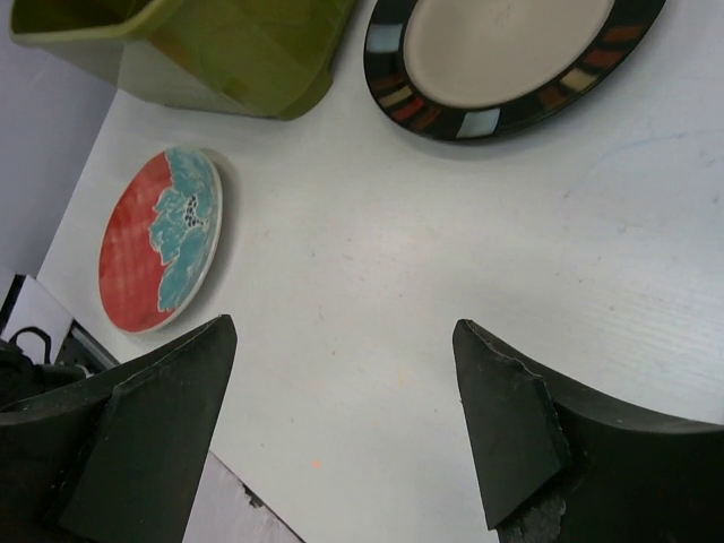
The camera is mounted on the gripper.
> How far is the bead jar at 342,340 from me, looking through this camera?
This photo doesn't show any bead jar.
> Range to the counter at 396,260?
Roughly 34.2 cm.
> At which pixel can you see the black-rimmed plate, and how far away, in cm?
509,57, 32.0 cm
